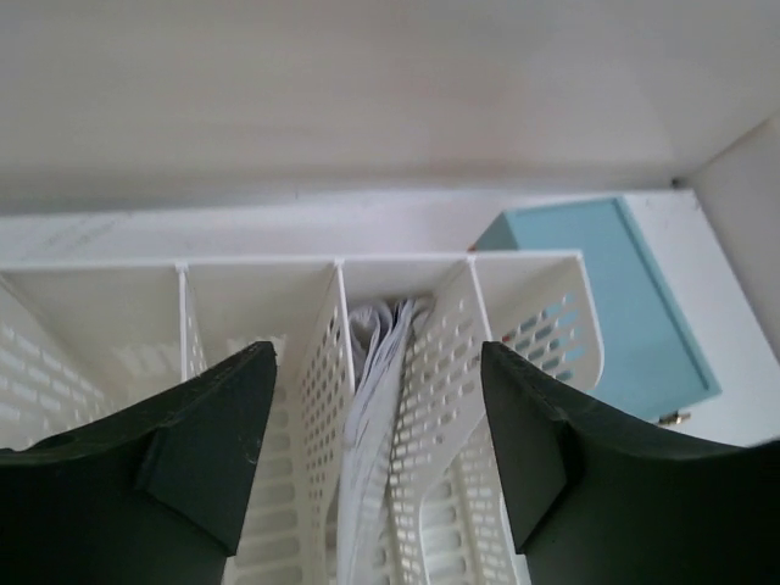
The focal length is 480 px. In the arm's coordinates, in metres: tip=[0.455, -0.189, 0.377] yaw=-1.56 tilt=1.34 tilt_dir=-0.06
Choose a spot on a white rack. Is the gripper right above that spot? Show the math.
White rack: pixel (139, 328)
Where the gripper would land: (285, 467)
Error right in the picture ≈ -0.112 m
Error up in the picture ≈ 0.065 m
Picture right, in the arm's axes = (cos(yaw), sin(yaw)) = (cos(-1.56), sin(-1.56)) = (0.011, -1.000)
Picture up, in the arm's axes = (-sin(yaw), cos(yaw)) = (1.000, 0.011)
Move = error right × picture right + error up × picture up = -0.112 × (0.011, -1.000) + 0.065 × (1.000, 0.011) = (0.064, 0.113) m
New position = tip + move = (0.455, -0.189) + (0.064, 0.113) = (0.519, -0.076) m
Distance to move = √(0.064² + 0.113²) = 0.130 m
Lined up (within 0.02 m)? 0.130 ≥ 0.02, so no
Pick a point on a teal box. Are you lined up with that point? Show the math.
Teal box: pixel (656, 374)
Where the gripper would land: (285, 467)
Error right in the picture ≈ 0.328 m
Error up in the picture ≈ 0.074 m
Picture right, in the arm's axes = (cos(yaw), sin(yaw)) = (cos(-1.56), sin(-1.56)) = (0.011, -1.000)
Picture up, in the arm's axes = (-sin(yaw), cos(yaw)) = (1.000, 0.011)
Move = error right × picture right + error up × picture up = 0.328 × (0.011, -1.000) + 0.074 × (1.000, 0.011) = (0.078, -0.327) m
New position = tip + move = (0.455, -0.189) + (0.078, -0.327) = (0.533, -0.516) m
Distance to move = √(0.078² + (-0.327)²) = 0.336 m
Lined up (within 0.02 m)? 0.336 ≥ 0.02, so no
